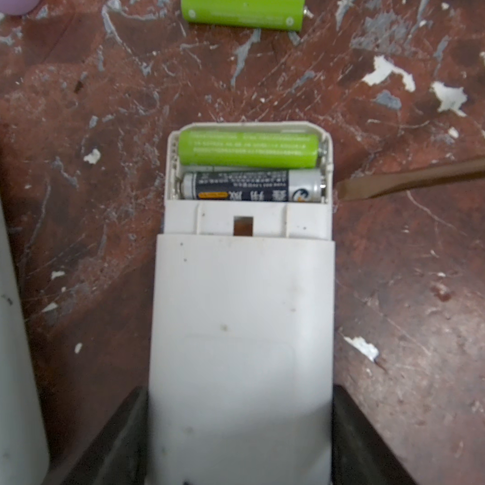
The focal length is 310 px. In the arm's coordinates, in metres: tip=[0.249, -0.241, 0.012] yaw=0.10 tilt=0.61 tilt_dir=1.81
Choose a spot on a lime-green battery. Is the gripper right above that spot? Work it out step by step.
Lime-green battery: pixel (274, 10)
Where the gripper would land: (238, 407)
Gap right in the picture ≈ 0.012 m
Gap up in the picture ≈ 0.120 m
Picture right, in the arm's axes = (cos(yaw), sin(yaw)) = (cos(0.10), sin(0.10)) = (0.995, 0.100)
Picture up, in the arm's axes = (-sin(yaw), cos(yaw)) = (-0.100, 0.995)
Move = gap right × picture right + gap up × picture up = 0.012 × (0.995, 0.100) + 0.120 × (-0.100, 0.995) = (0.000, 0.121) m
Goal = tip + move = (0.249, -0.241) + (0.000, 0.121) = (0.249, -0.120) m
Length of the move = √(0.000² + 0.121²) = 0.121 m
Lined up (within 0.02 m)? 0.121 ≥ 0.02, so no
